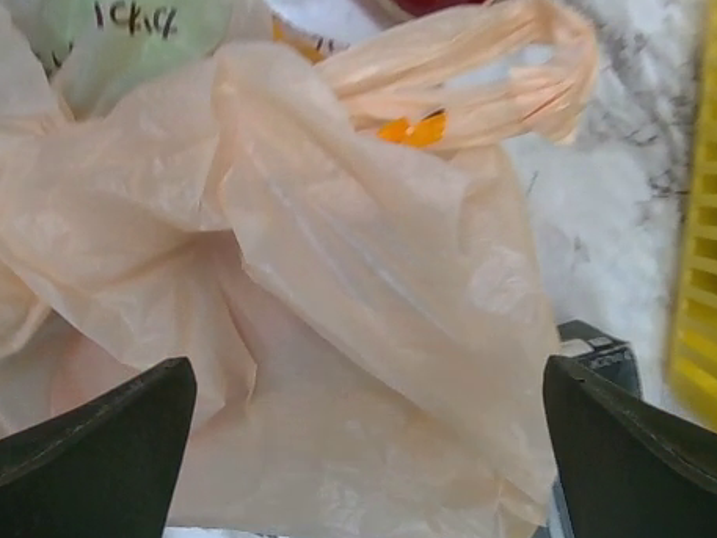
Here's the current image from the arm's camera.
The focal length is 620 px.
Q: What is the direct line distance between the surface at (190, 278) and the surface at (407, 432), in cm? Just the number.
A: 8.5
Q: What is the direct line distance between the surface at (436, 217) and the surface at (115, 397), in cm? Just the number.
A: 9.8
Q: What is the direct line distance between the surface at (433, 430) and the surface at (212, 270), in cm? Just the number.
A: 8.8
Q: Find the depth of the surface at (212, 270). Answer in cm. Just the number.
A: 20.3
